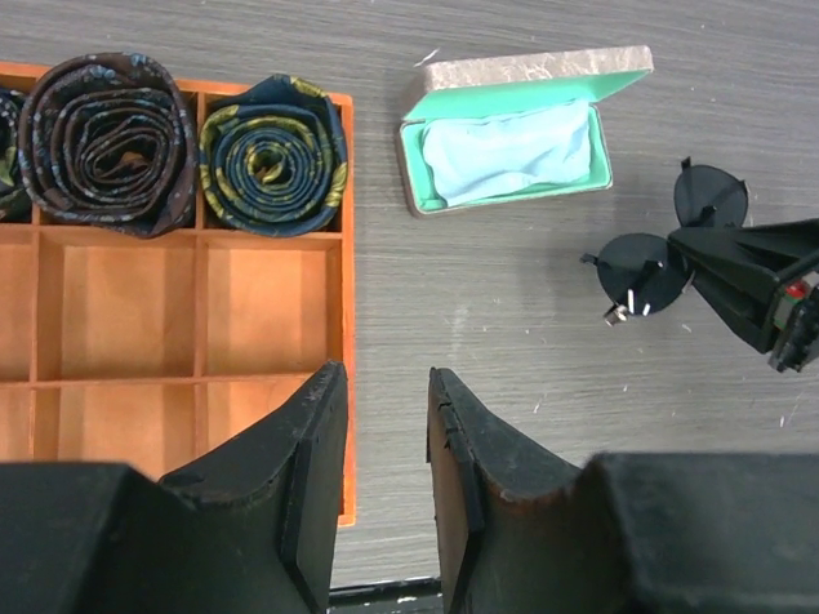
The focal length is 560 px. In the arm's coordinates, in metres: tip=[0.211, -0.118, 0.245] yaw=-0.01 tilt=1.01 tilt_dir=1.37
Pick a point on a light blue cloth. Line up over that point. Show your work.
Light blue cloth: pixel (498, 154)
Spot straight below the gripper: (294, 375)
Error right in the image ≈ 0.141 m
Error up in the image ≈ 0.159 m
Image right, in the arm's axes = (cos(yaw), sin(yaw)) = (cos(-0.01), sin(-0.01)) = (1.000, -0.010)
Image up, in the arm's axes = (-sin(yaw), cos(yaw)) = (0.010, 1.000)
Move = error right * image right + error up * image up = 0.141 * (1.000, -0.010) + 0.159 * (0.010, 1.000) = (0.143, 0.158) m
New position = tip + move = (0.211, -0.118) + (0.143, 0.158) = (0.354, 0.040) m
Distance to move = sqrt(0.143^2 + 0.158^2) = 0.213 m
Lined up before moving (within 0.02 m)? 0.213 >= 0.02, so no
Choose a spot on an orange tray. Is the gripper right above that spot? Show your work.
Orange tray: pixel (58, 342)
Spot straight below the gripper: (294, 375)
Error right in the image ≈ -0.139 m
Error up in the image ≈ 0.021 m
Image right, in the arm's axes = (cos(yaw), sin(yaw)) = (cos(-0.01), sin(-0.01)) = (1.000, -0.010)
Image up, in the arm's axes = (-sin(yaw), cos(yaw)) = (0.010, 1.000)
Move = error right * image right + error up * image up = -0.139 * (1.000, -0.010) + 0.021 * (0.010, 1.000) = (-0.139, 0.022) m
New position = tip + move = (0.211, -0.118) + (-0.139, 0.022) = (0.072, -0.096) m
Distance to move = sqrt((-0.139)^2 + 0.022^2) = 0.141 m
Lined up (within 0.02 m)? 0.141 >= 0.02, so no
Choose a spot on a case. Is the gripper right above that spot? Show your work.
Case: pixel (480, 87)
Spot straight below the gripper: (294, 375)
Error right in the image ≈ 0.096 m
Error up in the image ≈ 0.169 m
Image right, in the arm's axes = (cos(yaw), sin(yaw)) = (cos(-0.01), sin(-0.01)) = (1.000, -0.010)
Image up, in the arm's axes = (-sin(yaw), cos(yaw)) = (0.010, 1.000)
Move = error right * image right + error up * image up = 0.096 * (1.000, -0.010) + 0.169 * (0.010, 1.000) = (0.098, 0.168) m
New position = tip + move = (0.211, -0.118) + (0.098, 0.168) = (0.309, 0.050) m
Distance to move = sqrt(0.098^2 + 0.168^2) = 0.194 m
Lined up (within 0.02 m)? 0.194 >= 0.02, so no
